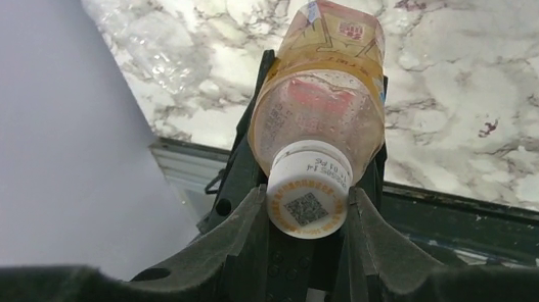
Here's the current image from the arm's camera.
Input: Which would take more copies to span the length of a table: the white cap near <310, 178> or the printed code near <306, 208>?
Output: the printed code
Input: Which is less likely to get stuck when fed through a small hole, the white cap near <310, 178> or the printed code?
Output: the printed code
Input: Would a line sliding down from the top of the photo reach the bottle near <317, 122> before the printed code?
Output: yes
